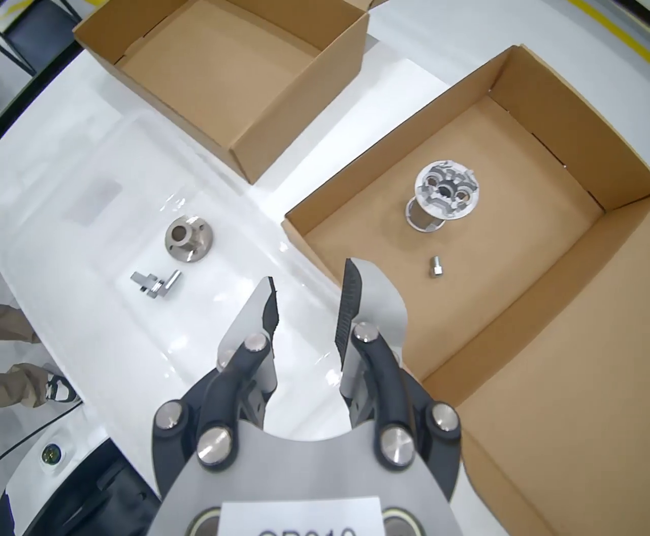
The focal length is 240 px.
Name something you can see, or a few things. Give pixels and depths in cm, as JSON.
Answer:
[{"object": "small stepped bracket", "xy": [155, 285], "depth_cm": 26.9}, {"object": "small bolt", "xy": [436, 266], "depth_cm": 26.0}, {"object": "grey flanged hub", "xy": [189, 237], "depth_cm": 27.1}]

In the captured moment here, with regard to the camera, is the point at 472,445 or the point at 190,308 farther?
the point at 190,308

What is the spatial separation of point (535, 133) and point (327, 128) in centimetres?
25.4

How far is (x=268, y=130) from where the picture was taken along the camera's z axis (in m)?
0.25

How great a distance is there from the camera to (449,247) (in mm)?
269

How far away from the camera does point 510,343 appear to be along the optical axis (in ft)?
0.66

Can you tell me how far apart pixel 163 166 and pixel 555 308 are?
45.3cm

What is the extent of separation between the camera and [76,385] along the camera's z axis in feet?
0.92

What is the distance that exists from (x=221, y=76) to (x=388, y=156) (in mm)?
264

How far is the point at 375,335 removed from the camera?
0.283 ft

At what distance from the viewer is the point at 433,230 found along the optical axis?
267 millimetres

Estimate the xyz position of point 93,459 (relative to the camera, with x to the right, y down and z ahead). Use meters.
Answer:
(-0.525, 0.440, 0.530)

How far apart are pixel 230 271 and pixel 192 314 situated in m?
0.06

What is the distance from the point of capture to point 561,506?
139mm

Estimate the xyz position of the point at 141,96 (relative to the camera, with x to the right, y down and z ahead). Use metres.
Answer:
(-0.244, -0.243, 0.315)

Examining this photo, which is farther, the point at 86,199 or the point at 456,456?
the point at 86,199

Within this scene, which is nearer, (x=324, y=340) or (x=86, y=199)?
(x=324, y=340)

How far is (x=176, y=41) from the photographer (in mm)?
332
